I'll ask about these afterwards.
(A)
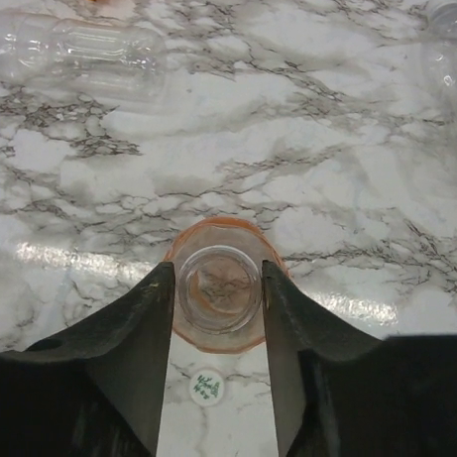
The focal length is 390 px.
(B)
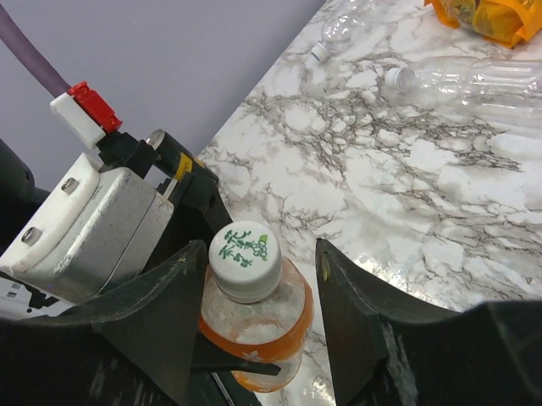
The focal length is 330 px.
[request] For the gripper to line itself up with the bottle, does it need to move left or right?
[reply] Right.
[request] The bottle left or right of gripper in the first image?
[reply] Left.
